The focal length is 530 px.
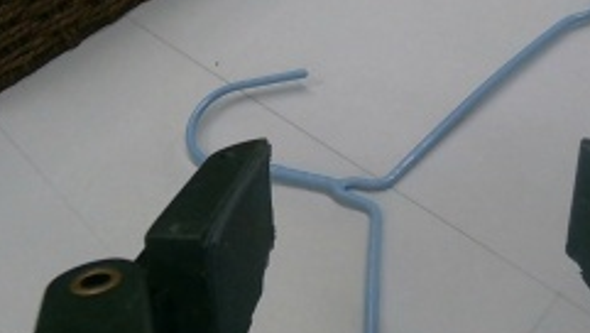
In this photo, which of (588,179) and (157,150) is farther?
(157,150)

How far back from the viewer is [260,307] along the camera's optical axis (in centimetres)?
19.5

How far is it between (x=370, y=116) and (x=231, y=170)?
6.03 inches

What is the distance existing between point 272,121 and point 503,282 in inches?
4.97

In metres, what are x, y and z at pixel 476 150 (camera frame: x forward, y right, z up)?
(0.211, 0.075, 0.006)

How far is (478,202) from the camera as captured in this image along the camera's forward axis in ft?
0.64

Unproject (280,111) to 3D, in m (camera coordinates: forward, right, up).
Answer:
(0.253, -0.006, 0.026)

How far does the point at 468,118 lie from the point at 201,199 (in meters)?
0.17

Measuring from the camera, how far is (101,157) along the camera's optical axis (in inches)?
10.38

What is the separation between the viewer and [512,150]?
0.21 meters

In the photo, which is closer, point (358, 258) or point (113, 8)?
point (358, 258)

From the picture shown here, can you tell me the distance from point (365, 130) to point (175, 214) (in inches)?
6.39

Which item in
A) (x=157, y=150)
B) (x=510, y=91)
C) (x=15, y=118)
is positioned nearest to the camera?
(x=510, y=91)

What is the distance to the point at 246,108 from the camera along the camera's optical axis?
0.854 ft

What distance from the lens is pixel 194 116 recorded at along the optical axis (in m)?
0.26

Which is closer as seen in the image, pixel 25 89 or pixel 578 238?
pixel 578 238

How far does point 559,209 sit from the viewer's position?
185mm

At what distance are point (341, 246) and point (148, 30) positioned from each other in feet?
0.62

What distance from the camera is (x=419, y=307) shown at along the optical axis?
178 millimetres

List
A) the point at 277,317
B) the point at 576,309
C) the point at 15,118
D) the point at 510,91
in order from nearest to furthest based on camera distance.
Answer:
the point at 576,309 → the point at 277,317 → the point at 510,91 → the point at 15,118

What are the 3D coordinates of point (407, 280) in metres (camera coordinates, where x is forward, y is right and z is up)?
(0.185, 0.040, -0.040)

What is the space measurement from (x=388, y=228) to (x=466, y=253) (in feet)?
0.10

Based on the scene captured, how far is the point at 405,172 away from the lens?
8.37 inches
